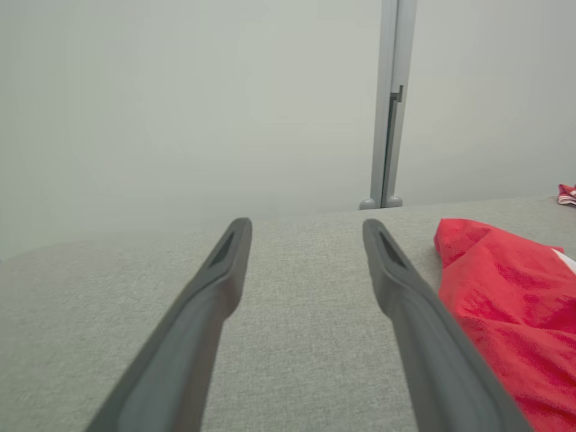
Q: At what distance from the camera does point (45,107) appear? Answer in centimeters. No need to be exact. Format: JSON
A: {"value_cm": 62}
Q: Say the depth of point (13,23). Answer in centimeters. No need to be exact. Format: JSON
A: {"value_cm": 54}
Q: Could you estimate how far point (565,317) is from the camera? Answer in centimeters. No need to be exact. Format: JSON
A: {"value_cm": 17}
Q: please estimate depth for point (372,324)
Answer in centimeters. No need to be exact. Format: JSON
A: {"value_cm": 24}
